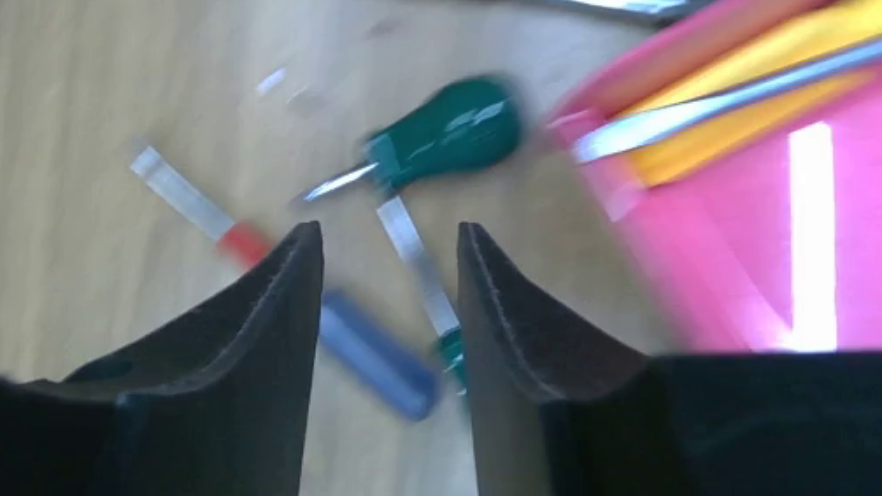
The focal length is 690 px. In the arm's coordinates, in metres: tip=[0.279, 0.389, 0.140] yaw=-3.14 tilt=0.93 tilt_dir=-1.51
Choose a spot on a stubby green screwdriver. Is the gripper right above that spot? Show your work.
Stubby green screwdriver: at (465, 128)
Where the gripper would land: (427, 216)
Error right in the image: about 0.015 m
Error up in the image: about 0.032 m
Image right, in the arm's axes = (cos(yaw), sin(yaw)) = (cos(-3.14), sin(-3.14)) = (-1.000, -0.002)
Image up, in the arm's axes = (-sin(yaw), cos(yaw)) = (0.002, -1.000)
Move = error right * image right + error up * image up = 0.015 * (-1.000, -0.002) + 0.032 * (0.002, -1.000) = (-0.015, -0.032) m
New position = tip + move = (0.279, 0.389) + (-0.015, -0.032) = (0.264, 0.357) m
Length of the move = sqrt((-0.015)^2 + (-0.032)^2) = 0.035 m
Lined up (within 0.02 m)? 0.035 >= 0.02, so no
